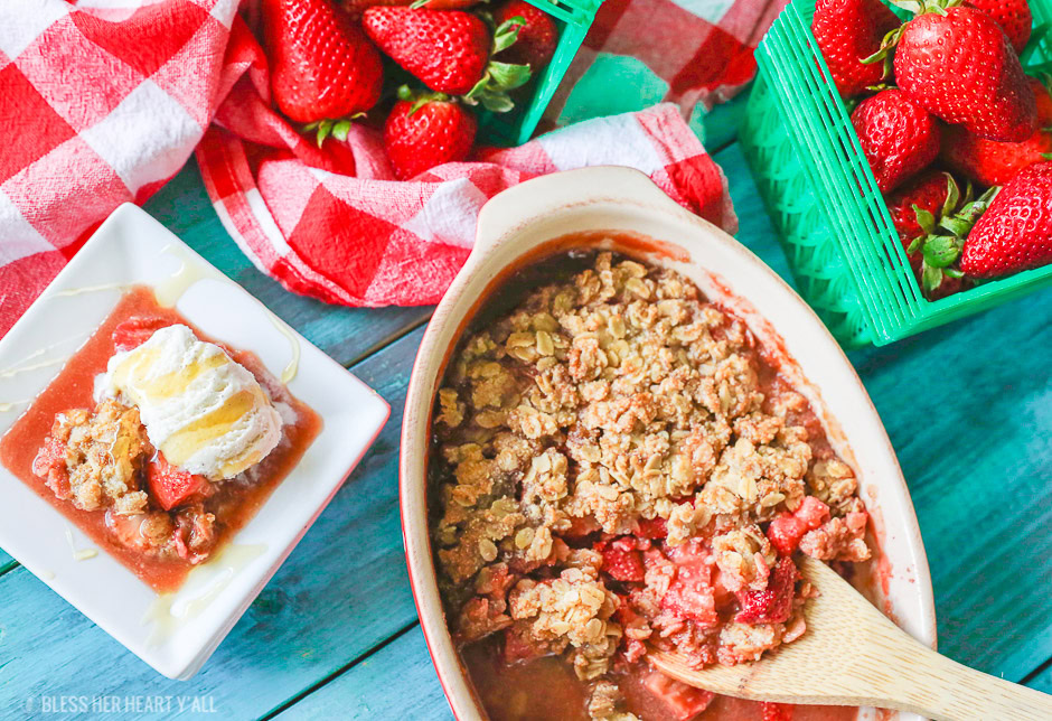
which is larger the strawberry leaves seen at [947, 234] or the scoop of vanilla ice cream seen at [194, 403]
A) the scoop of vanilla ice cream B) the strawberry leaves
A)
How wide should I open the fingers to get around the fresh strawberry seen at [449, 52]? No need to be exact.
3 cm
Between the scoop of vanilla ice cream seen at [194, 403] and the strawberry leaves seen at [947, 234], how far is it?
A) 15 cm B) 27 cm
B)
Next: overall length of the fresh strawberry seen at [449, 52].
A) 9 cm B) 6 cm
B)
